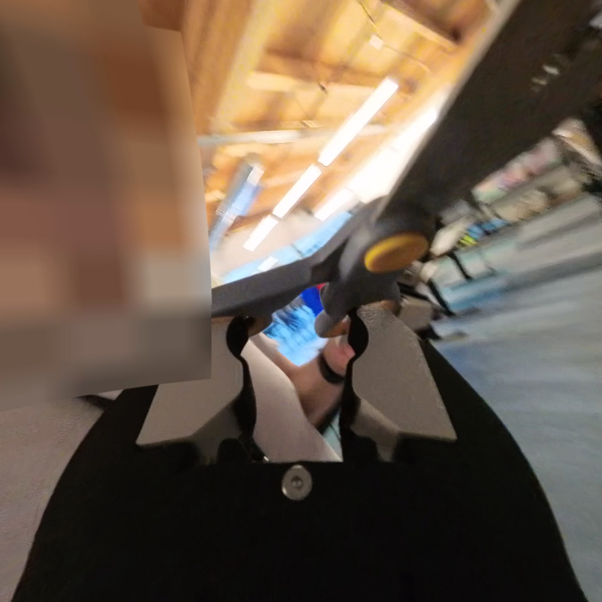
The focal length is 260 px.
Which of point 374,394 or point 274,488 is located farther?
point 374,394

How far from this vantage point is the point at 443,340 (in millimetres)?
2602

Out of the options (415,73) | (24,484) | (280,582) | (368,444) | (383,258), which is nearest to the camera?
(280,582)

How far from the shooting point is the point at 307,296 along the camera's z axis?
386.1 cm

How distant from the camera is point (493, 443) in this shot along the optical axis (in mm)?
60

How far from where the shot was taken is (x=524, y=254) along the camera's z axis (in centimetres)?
334.2

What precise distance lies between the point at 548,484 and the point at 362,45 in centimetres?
471.5

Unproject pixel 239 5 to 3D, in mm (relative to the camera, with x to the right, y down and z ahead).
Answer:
(-402, -1949, 1729)

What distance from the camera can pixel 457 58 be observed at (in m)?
4.55

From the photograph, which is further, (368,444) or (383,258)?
(383,258)

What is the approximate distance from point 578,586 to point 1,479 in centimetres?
29.9

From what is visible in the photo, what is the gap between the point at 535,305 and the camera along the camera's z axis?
2.22 metres

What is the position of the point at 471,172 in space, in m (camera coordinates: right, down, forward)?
(0.044, -0.033, 0.066)

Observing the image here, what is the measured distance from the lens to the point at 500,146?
0.06 metres

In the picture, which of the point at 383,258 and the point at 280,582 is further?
the point at 383,258

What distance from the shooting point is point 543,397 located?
143.1 cm

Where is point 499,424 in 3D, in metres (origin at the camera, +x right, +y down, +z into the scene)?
(0.050, 0.031, 0.064)

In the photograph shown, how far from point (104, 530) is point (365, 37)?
4766mm

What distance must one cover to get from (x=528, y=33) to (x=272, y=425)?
34.3cm

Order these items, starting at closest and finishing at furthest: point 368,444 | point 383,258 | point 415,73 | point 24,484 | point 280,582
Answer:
point 280,582
point 368,444
point 383,258
point 24,484
point 415,73

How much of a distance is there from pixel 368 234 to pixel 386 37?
5.07m

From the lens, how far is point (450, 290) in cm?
373.6

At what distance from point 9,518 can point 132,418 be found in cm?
21.7
